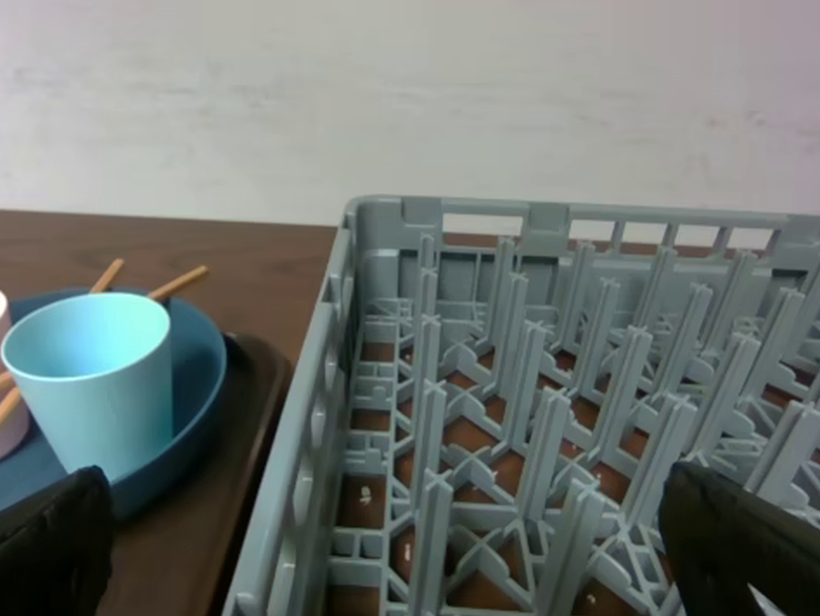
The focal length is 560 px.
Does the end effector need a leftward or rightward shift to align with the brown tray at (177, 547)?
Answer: Left
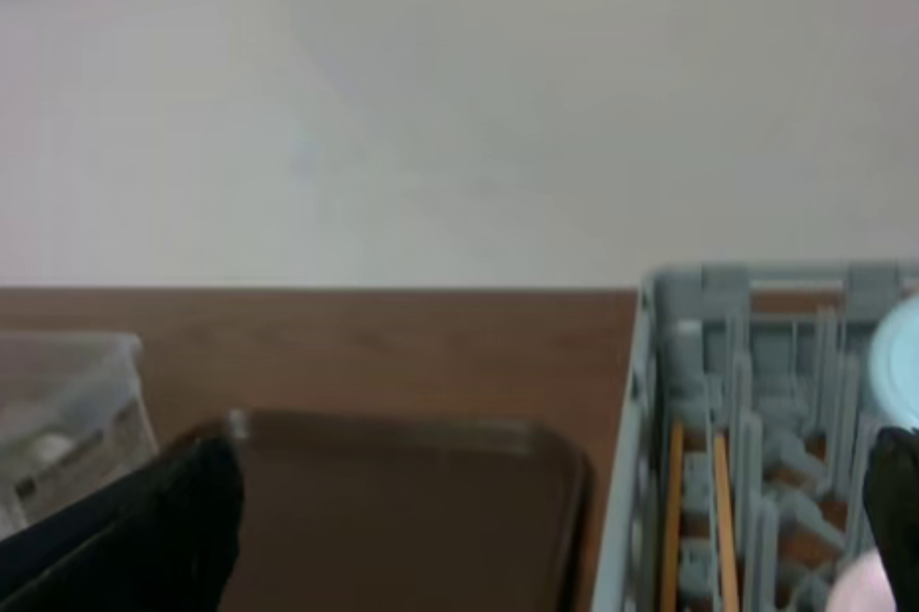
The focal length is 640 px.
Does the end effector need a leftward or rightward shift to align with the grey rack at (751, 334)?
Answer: Right
